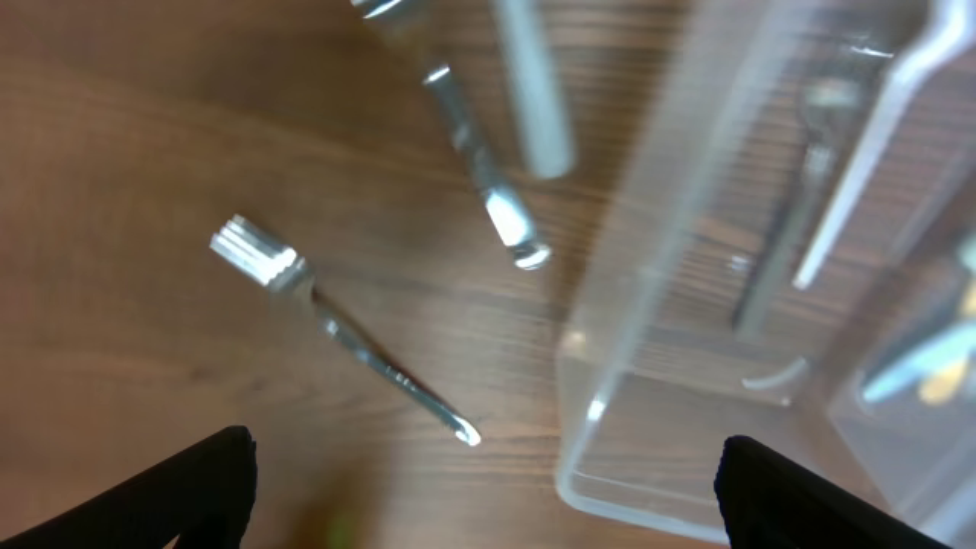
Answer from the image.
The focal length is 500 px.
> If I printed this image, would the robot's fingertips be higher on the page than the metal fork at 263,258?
No.
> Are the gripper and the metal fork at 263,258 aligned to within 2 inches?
No.
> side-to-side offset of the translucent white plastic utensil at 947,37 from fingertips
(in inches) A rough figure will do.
8 to the right
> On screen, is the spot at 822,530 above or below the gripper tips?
Below.
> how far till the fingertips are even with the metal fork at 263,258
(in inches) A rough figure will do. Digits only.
7
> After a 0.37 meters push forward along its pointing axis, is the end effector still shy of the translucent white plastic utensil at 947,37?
No.
